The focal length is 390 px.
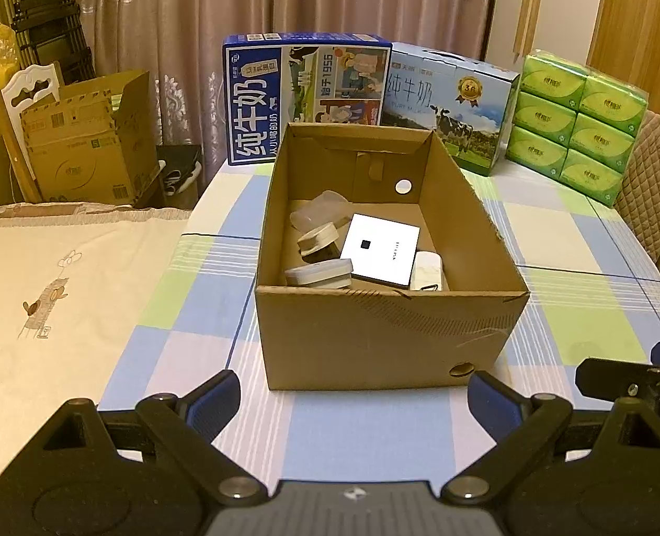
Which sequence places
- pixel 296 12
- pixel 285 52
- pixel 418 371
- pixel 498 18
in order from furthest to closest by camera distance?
pixel 296 12 → pixel 498 18 → pixel 285 52 → pixel 418 371

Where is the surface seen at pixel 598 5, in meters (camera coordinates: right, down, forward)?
(0.597, -0.614, 0.582)

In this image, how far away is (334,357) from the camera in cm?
31.7

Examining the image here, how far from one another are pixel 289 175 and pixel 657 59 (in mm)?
952

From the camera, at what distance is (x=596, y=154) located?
626mm

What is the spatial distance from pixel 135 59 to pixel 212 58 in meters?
0.395

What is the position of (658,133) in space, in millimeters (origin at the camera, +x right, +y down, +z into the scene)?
(831, -360, 694)

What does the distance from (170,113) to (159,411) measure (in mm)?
1894

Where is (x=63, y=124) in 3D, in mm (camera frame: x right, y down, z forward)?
(-841, -453, 955)

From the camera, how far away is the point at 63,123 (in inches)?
37.53

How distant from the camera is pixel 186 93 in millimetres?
1599

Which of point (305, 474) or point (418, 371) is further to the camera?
point (418, 371)

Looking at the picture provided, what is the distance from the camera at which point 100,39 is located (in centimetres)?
139.8

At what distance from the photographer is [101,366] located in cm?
65.8

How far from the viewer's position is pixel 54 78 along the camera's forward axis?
1095 mm

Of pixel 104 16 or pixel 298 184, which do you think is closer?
pixel 298 184

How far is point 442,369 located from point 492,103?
0.509 m

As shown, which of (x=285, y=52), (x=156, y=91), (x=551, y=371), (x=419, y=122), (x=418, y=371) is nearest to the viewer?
(x=418, y=371)

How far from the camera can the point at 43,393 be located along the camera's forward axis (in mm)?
596

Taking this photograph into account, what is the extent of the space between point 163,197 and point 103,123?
511 mm

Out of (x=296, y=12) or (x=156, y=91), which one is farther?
(x=156, y=91)

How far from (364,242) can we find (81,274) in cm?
76.5

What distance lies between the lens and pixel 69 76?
53.54 inches
